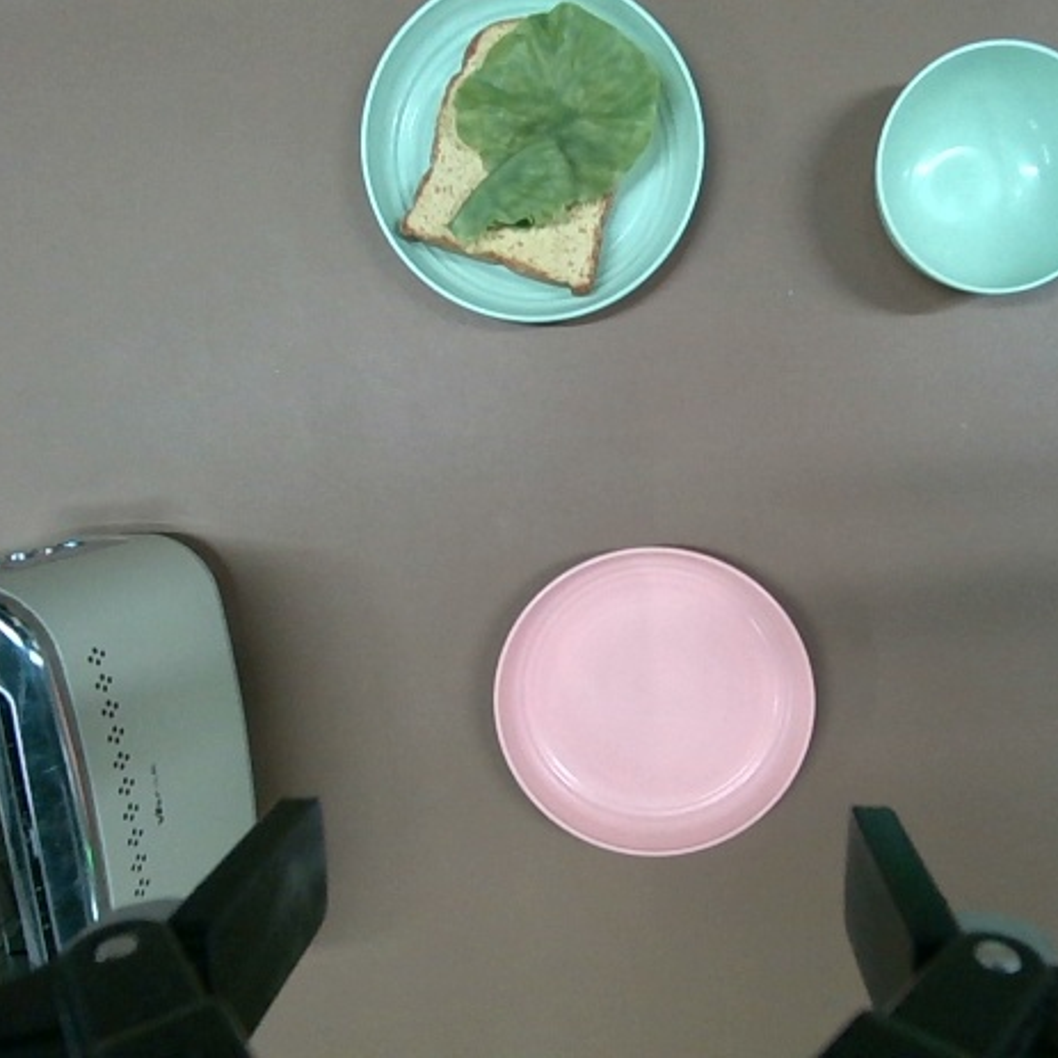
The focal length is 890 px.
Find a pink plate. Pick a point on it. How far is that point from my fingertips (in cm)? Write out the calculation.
Where the fingertips would meet: pixel (586, 854), depth: about 16.4 cm
Pink plate: pixel (652, 691), depth: about 56.9 cm
Forward = object depth - fingertip depth = 56.9 - 16.4 = 40.5 cm
Right of the fingertips: about 1.7 cm
Down from the fingertips: about 4.8 cm
Distance = sqrt(forward^2 + right^2 + down^2) = sqrt(40.5^2 + 1.7^2 + 4.8^2) = 40.8 cm
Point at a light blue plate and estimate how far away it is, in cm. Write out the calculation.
Location: (659, 190)
Edge pixels: (362, 145), (702, 145)
Size in the image = 702 - 362 = 340 px
Actual size: about 19.9 cm
Distance from the camera = focal length * actual size / size in the image = 890 * 19.9 / 340 = 52.1 cm
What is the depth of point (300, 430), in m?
0.552
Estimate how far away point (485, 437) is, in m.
0.553
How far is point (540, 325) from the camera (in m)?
0.545
